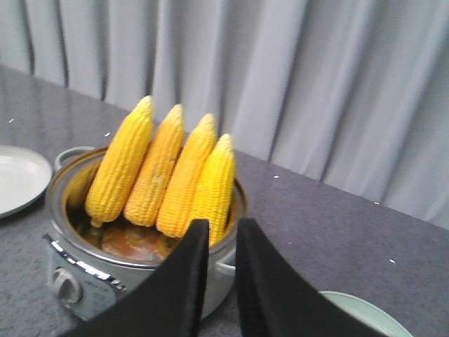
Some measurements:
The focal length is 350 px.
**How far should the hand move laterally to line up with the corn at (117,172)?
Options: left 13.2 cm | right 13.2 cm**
left 13.2 cm

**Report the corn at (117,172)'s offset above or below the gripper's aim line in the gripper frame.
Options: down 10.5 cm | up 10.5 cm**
down 10.5 cm

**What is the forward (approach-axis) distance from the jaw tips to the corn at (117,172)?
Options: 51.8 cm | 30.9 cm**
30.9 cm

